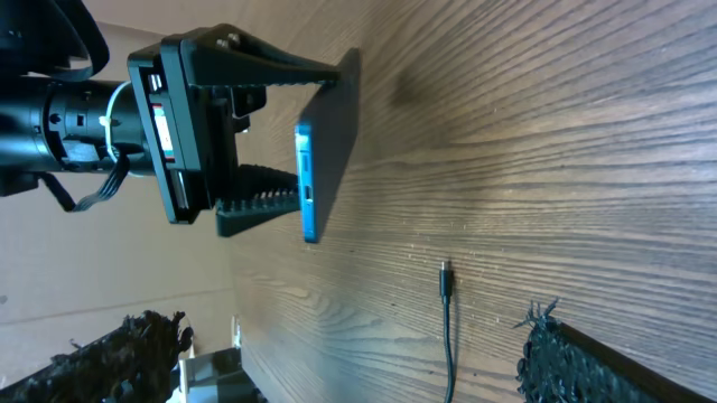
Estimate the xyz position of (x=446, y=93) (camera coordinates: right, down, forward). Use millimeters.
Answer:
(72, -84, 287)

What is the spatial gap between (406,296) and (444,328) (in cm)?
5.3

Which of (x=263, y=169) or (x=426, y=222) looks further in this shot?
(x=426, y=222)

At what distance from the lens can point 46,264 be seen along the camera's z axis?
0.810 meters

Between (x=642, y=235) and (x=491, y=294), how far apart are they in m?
0.105

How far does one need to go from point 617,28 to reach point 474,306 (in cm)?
19.6

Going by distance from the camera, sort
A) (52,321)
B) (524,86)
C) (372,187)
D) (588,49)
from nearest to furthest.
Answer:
(588,49), (524,86), (372,187), (52,321)

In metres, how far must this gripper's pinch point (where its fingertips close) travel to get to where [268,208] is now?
0.149

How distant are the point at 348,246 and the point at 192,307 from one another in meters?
0.715

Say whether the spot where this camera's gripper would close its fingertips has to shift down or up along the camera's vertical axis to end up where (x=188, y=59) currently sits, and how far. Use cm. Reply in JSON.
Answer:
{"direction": "up", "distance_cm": 10.2}

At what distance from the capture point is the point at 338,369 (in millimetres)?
462

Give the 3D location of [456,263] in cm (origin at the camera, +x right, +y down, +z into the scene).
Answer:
(8.0, 5.0, 28.8)

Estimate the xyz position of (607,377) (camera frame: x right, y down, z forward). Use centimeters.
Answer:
(4.7, 3.3, 6.7)

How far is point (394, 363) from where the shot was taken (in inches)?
14.24

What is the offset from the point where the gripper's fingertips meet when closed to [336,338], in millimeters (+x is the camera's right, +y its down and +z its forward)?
(-24, 143, 369)

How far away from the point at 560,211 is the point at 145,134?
0.242 metres

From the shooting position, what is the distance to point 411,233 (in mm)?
331

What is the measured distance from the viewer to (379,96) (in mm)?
363

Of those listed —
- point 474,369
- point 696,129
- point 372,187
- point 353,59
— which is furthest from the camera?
point 372,187

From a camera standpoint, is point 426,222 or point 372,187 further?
point 372,187

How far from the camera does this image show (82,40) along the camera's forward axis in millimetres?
208

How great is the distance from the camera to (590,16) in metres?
0.196

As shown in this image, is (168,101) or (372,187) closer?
(168,101)

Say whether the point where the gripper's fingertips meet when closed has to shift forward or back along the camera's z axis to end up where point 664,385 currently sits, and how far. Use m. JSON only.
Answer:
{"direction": "back", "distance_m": 0.034}

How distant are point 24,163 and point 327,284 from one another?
1.111 feet

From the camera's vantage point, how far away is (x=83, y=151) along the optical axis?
20.3cm

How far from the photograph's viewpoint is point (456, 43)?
27.6cm
